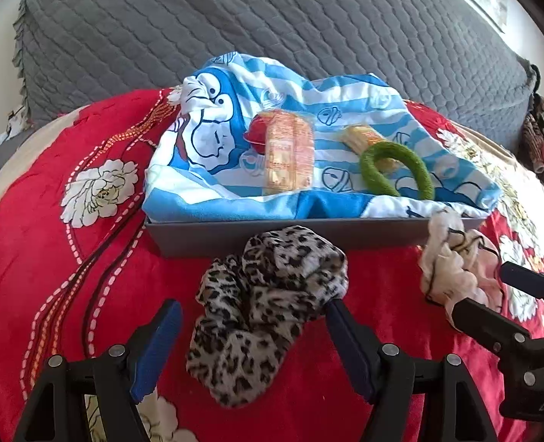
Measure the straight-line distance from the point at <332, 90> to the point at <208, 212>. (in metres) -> about 0.247 m
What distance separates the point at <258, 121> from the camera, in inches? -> about 8.4 in
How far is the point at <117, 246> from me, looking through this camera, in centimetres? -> about 15.2 cm
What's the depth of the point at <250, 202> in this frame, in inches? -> about 5.4 in
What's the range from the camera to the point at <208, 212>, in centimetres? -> about 12.8 cm
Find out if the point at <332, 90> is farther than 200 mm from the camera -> yes
